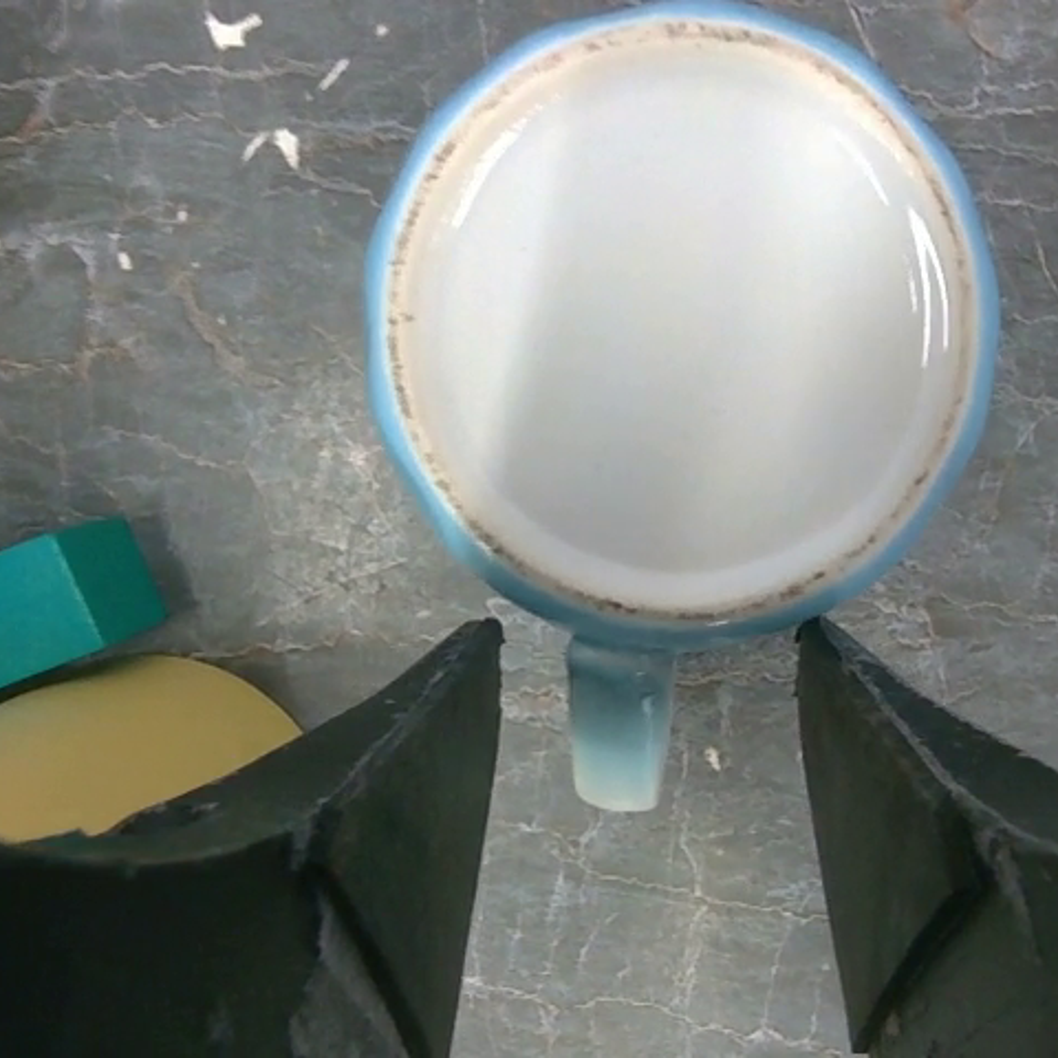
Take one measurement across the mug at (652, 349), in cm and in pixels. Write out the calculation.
Physical size ≈ 7.6 cm
Edge pixels: (453, 552), (901, 96)
Size in pixels = √((901 - 453)² + (552 - 96)²) = 639 px
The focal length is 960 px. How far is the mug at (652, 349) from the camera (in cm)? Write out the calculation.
Depth = focal length × physical size / size in pixels = 960 × 7.6 / 639 = 11.4 cm
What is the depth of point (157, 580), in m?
0.207
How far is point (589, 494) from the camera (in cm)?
11.6
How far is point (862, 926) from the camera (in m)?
0.100
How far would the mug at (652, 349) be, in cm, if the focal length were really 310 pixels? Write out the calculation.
Depth = focal length × physical size / size in pixels = 310 × 7.6 / 639 = 3.7 cm
